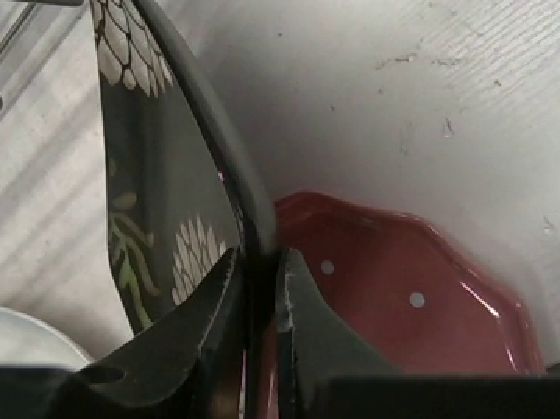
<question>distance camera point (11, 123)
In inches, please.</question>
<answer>It's roughly 15.5 in from the lens.</answer>
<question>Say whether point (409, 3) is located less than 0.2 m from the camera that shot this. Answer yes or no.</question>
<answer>no</answer>
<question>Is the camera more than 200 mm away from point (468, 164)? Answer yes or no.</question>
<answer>yes</answer>
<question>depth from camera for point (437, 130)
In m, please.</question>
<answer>Roughly 0.258 m from the viewpoint.</answer>
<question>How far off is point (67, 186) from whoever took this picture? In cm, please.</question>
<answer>37.9 cm.</answer>
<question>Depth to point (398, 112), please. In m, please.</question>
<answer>Approximately 0.265 m.</answer>
